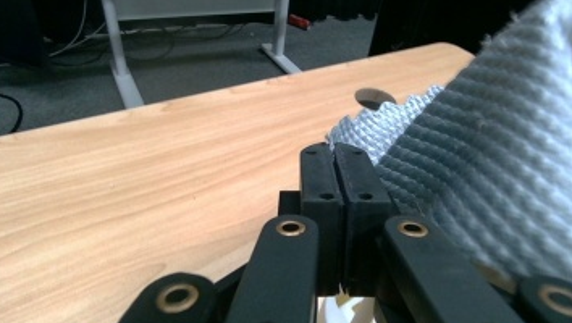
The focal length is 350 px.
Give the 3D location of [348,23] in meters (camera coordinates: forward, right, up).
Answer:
(2.313, 0.417, 0.926)

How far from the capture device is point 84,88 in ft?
4.575

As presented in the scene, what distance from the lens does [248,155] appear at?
0.308 meters

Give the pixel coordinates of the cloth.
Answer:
[503,170]

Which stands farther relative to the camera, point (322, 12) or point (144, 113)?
point (322, 12)

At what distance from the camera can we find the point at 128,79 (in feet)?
4.624

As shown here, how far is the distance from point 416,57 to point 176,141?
1.208 ft

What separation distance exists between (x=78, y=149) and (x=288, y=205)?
25.9 centimetres

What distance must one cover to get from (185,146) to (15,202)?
124mm

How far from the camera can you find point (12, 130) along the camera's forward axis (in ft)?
3.851

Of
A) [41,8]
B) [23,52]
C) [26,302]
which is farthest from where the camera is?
[41,8]

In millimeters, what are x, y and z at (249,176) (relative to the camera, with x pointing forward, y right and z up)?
(290, -30, -12)

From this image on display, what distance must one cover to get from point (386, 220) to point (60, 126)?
0.322 meters

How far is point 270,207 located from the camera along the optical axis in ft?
0.880

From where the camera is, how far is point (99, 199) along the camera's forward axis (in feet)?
0.841

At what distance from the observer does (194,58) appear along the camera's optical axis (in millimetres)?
1668

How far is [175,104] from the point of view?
34.9cm

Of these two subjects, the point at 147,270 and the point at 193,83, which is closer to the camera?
the point at 147,270
